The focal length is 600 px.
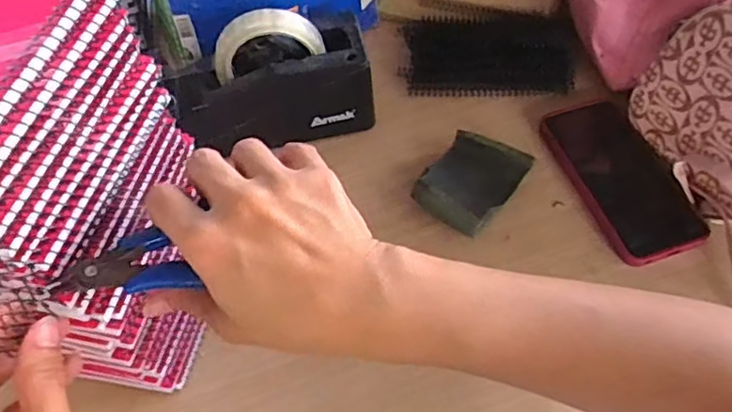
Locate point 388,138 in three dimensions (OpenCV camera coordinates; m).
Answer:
(0.023, -0.066, 0.584)

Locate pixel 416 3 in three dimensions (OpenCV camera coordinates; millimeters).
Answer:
(59, -236, 683)

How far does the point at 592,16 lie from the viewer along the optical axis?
0.560 m

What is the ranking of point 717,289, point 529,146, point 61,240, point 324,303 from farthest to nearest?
1. point 529,146
2. point 717,289
3. point 61,240
4. point 324,303

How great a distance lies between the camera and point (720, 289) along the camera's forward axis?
0.473 m

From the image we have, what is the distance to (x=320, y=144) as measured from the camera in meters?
0.583

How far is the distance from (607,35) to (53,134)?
18.81 inches

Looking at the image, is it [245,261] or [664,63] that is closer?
[245,261]

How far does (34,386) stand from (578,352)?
23.9 cm

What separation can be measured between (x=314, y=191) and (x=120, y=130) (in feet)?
0.396

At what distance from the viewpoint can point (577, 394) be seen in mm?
286

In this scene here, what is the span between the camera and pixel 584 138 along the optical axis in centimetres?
66.5

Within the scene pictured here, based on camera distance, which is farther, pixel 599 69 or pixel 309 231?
pixel 599 69

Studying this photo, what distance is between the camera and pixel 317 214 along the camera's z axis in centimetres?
27.1

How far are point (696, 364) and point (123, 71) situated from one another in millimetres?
315

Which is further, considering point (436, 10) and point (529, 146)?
point (436, 10)

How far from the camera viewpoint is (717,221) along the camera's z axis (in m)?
0.496

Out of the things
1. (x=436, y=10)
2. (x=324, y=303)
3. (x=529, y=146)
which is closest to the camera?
(x=324, y=303)

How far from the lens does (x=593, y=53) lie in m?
0.580

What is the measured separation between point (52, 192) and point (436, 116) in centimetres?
38.4

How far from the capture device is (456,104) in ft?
1.951

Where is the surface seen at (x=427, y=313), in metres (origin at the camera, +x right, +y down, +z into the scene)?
(0.027, 0.046, 0.263)

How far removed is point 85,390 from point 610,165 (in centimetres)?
53.6
